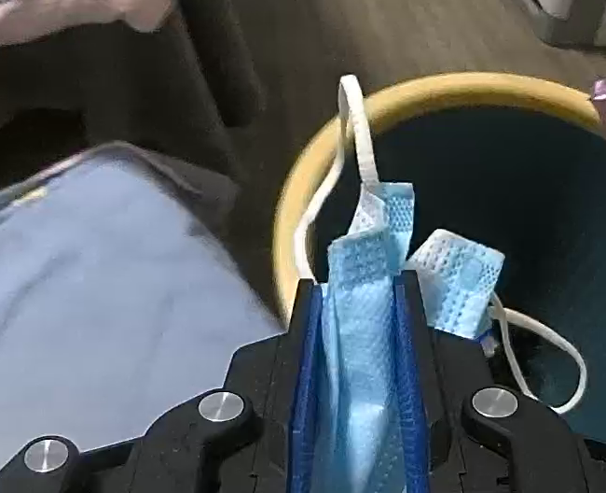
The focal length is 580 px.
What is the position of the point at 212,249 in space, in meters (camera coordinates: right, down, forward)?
(-0.049, 0.002, 0.305)

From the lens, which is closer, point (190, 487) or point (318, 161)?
point (190, 487)

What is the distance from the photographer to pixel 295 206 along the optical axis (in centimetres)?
28.1

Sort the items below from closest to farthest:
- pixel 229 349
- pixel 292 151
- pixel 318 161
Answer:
1. pixel 229 349
2. pixel 318 161
3. pixel 292 151

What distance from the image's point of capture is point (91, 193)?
32.1 cm

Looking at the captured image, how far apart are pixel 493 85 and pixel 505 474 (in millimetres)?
313

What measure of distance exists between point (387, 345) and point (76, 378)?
20.4 cm

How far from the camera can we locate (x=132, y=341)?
0.890 feet

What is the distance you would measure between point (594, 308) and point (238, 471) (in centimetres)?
39.6

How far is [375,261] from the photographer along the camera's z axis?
118mm

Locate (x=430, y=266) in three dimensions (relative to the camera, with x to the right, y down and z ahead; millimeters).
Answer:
(32, 5, 141)

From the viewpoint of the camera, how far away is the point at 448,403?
0.267ft

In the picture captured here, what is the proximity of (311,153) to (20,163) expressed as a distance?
50.6cm

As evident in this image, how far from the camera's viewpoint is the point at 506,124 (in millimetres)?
352

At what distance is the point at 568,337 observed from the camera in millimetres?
434

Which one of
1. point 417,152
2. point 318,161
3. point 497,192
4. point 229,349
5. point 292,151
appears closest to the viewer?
point 229,349

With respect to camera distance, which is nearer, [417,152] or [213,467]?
[213,467]

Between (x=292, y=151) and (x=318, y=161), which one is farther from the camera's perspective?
(x=292, y=151)

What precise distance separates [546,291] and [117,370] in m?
0.341

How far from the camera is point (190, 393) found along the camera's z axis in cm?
25.7

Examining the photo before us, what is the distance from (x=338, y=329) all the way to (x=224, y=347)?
0.168 m

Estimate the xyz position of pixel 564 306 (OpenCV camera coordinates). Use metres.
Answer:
(0.210, 0.054, 0.432)

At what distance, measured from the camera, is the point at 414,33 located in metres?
0.824
